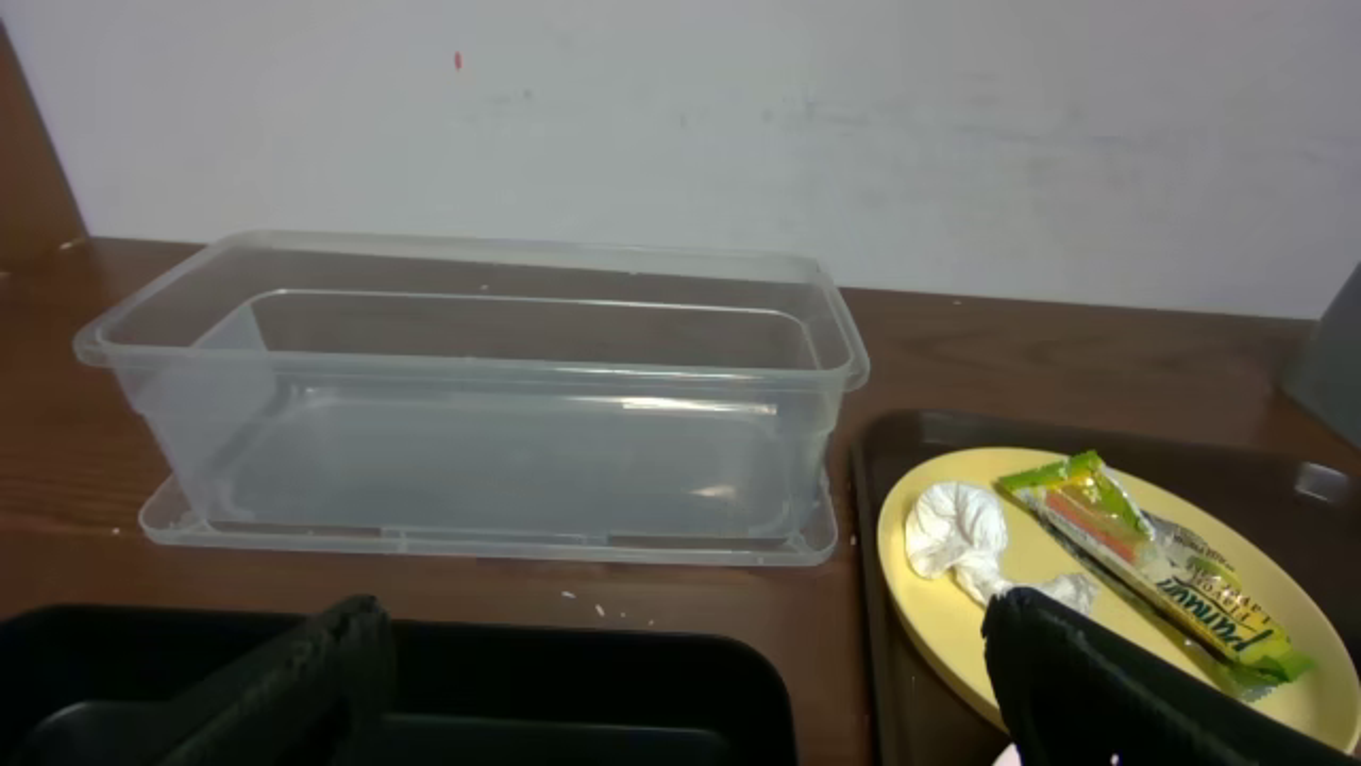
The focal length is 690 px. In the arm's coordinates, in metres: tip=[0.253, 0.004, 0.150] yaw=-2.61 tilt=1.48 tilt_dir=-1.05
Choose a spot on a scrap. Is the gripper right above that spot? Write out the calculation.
Scrap: at (958, 535)
Going straight down, the gripper lands: below the image
Offset right in the image ≈ 0.137 m
Offset up in the image ≈ 0.169 m
Image right, in the arm's axes = (cos(yaw), sin(yaw)) = (cos(-2.61), sin(-2.61)) = (-0.862, -0.507)
Image up, in the arm's axes = (-sin(yaw), cos(yaw)) = (0.507, -0.862)
Move = offset right * image right + offset up * image up = 0.137 * (-0.862, -0.507) + 0.169 * (0.507, -0.862) = (-0.032, -0.215) m
New position = tip + move = (0.253, 0.004) + (-0.032, -0.215) = (0.221, -0.211) m
Length of the move = sqrt((-0.032)^2 + (-0.215)^2) = 0.217 m
Lined up (within 0.02 m)? 0.217 >= 0.02, so no
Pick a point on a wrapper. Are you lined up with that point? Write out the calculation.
Wrapper: at (1149, 562)
Going straight down, the gripper lands: below the image
Offset right in the image ≈ 0.234 m
Offset up in the image ≈ 0.170 m
Image right, in the arm's axes = (cos(yaw), sin(yaw)) = (cos(-2.61), sin(-2.61)) = (-0.862, -0.507)
Image up, in the arm's axes = (-sin(yaw), cos(yaw)) = (0.507, -0.862)
Move = offset right * image right + offset up * image up = 0.234 * (-0.862, -0.507) + 0.170 * (0.507, -0.862) = (-0.116, -0.265) m
New position = tip + move = (0.253, 0.004) + (-0.116, -0.265) = (0.137, -0.261) m
Length of the move = sqrt((-0.116)^2 + (-0.265)^2) = 0.289 m
Lined up (within 0.02 m)? 0.289 >= 0.02, so no
